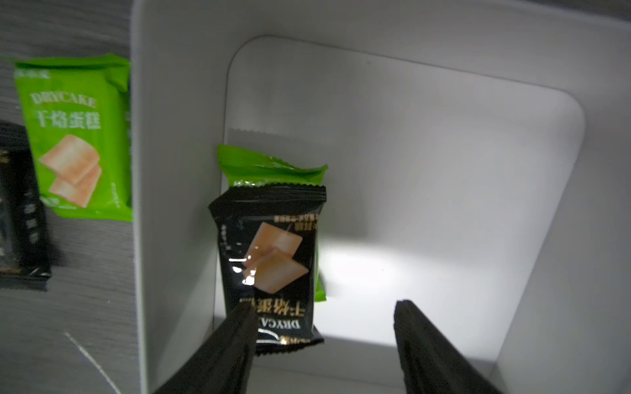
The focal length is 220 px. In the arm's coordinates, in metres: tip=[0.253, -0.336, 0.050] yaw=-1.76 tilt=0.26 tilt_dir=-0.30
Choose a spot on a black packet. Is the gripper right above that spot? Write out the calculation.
Black packet: pixel (273, 258)
Going straight down, the gripper lands at: (317, 312)
Error right in the image ≈ -0.019 m
Error up in the image ≈ 0.025 m
Image right, in the arm's axes = (cos(yaw), sin(yaw)) = (cos(-1.76), sin(-1.76)) = (-0.188, -0.982)
Image up, in the arm's axes = (-sin(yaw), cos(yaw)) = (0.982, -0.188)
Move = error right × image right + error up × image up = -0.019 × (-0.188, -0.982) + 0.025 × (0.982, -0.188) = (0.028, 0.014) m
New position = tip + move = (0.253, -0.336) + (0.028, 0.014) = (0.281, -0.322) m
Length of the move = √(0.028² + 0.014²) = 0.031 m
Lined up (within 0.02 m)? 0.031 ≥ 0.02, so no
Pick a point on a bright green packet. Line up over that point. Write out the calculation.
Bright green packet: pixel (269, 167)
Going straight down, the gripper lands at: (317, 312)
Error right in the image ≈ -0.023 m
Error up in the image ≈ 0.059 m
Image right, in the arm's axes = (cos(yaw), sin(yaw)) = (cos(-1.76), sin(-1.76)) = (-0.188, -0.982)
Image up, in the arm's axes = (-sin(yaw), cos(yaw)) = (0.982, -0.188)
Move = error right × image right + error up × image up = -0.023 × (-0.188, -0.982) + 0.059 × (0.982, -0.188) = (0.062, 0.011) m
New position = tip + move = (0.253, -0.336) + (0.062, 0.011) = (0.315, -0.325) m
Length of the move = √(0.062² + 0.011²) = 0.063 m
Lined up before moving (within 0.02 m)? 0.063 ≥ 0.02, so no
